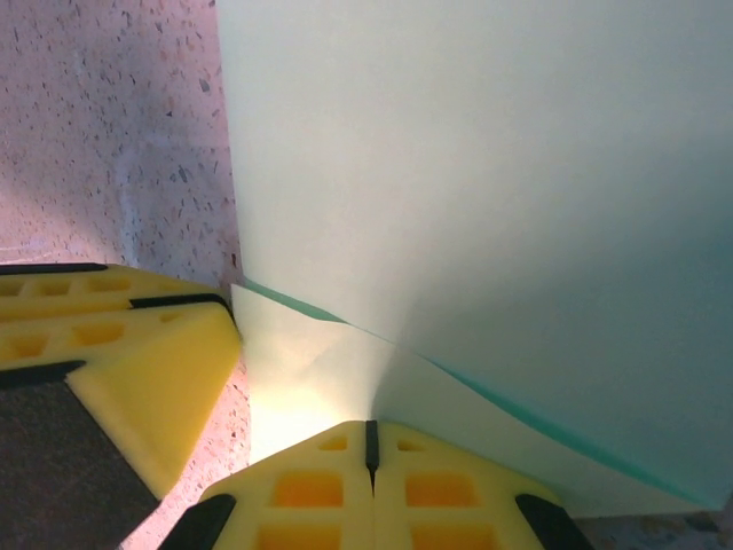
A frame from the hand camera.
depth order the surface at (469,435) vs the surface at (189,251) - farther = surface at (189,251)
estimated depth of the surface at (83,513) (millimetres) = 84
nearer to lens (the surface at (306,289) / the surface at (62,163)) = surface at (306,289)
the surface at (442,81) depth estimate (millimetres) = 66
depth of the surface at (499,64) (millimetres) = 60
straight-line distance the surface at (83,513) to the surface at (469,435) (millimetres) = 74
